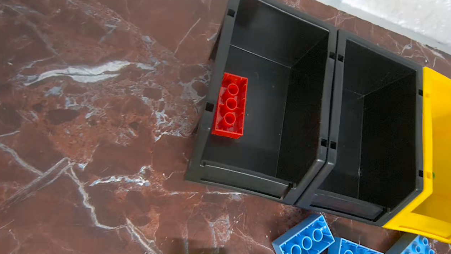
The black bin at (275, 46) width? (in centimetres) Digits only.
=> 11.9
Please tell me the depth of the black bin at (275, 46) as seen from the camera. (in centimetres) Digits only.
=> 29.5
